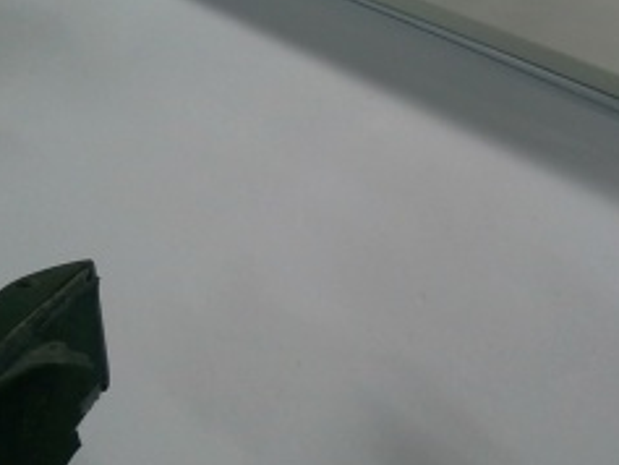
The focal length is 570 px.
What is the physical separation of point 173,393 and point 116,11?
0.719ft

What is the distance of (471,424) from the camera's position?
15.6 centimetres

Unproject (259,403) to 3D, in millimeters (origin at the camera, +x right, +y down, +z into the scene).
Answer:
(-14, 50, 167)

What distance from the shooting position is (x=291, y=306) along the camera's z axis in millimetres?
185

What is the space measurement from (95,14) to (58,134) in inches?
3.59

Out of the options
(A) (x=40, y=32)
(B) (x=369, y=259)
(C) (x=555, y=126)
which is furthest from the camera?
(A) (x=40, y=32)

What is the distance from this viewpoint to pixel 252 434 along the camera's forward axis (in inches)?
6.36

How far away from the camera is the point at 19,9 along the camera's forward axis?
12.41 inches

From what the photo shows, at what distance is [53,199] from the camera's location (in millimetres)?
226

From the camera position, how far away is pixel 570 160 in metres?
0.21

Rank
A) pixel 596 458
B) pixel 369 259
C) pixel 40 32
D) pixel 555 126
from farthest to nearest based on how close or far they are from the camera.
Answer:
1. pixel 40 32
2. pixel 555 126
3. pixel 369 259
4. pixel 596 458

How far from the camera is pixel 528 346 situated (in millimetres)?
167

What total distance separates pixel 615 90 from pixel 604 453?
0.452 feet

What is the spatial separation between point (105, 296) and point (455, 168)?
0.13m

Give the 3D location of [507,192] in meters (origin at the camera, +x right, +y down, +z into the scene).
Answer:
(0.072, -0.015, 0.203)

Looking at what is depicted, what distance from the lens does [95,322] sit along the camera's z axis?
0.09 meters

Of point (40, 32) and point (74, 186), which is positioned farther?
point (40, 32)

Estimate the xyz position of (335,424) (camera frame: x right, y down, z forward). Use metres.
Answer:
(0.008, 0.055, 0.160)

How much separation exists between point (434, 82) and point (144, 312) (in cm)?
15.1

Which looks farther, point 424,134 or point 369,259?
point 424,134

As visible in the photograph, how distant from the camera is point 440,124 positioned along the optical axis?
0.23 metres

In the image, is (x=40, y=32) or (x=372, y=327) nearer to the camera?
(x=372, y=327)

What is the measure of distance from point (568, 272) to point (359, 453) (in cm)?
8.9
